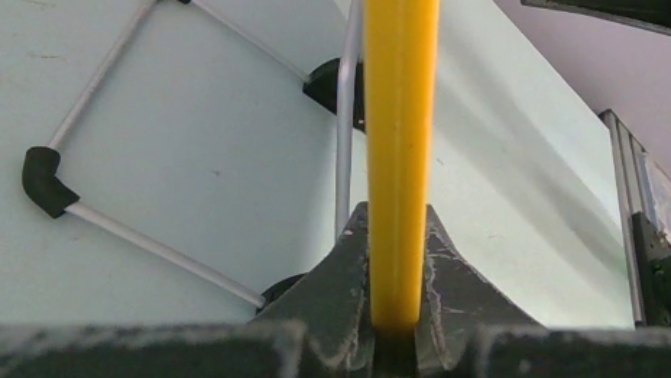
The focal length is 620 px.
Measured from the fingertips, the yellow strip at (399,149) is 0.080 meters away.
